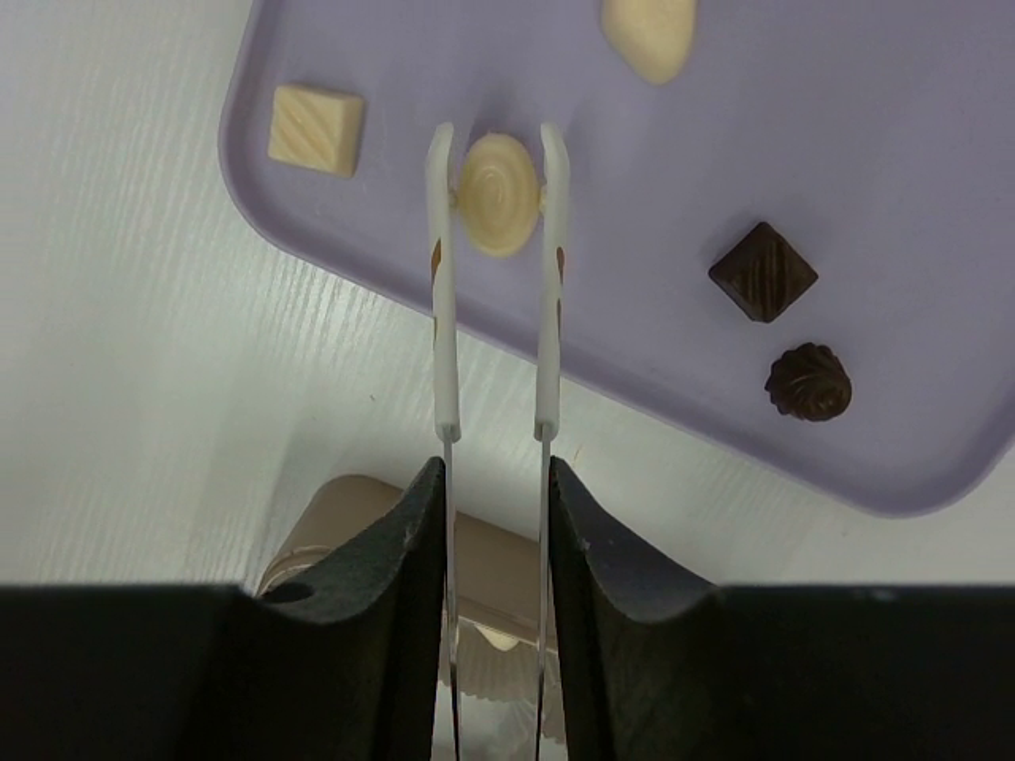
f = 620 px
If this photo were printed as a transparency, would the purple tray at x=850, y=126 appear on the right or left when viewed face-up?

right

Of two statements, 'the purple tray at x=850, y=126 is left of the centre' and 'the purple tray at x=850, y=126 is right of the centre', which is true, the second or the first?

the second

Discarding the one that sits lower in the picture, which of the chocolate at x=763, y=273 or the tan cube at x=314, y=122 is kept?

the tan cube

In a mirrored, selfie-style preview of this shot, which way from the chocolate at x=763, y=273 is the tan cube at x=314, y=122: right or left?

right

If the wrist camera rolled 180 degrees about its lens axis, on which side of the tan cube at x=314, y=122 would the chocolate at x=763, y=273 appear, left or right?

left

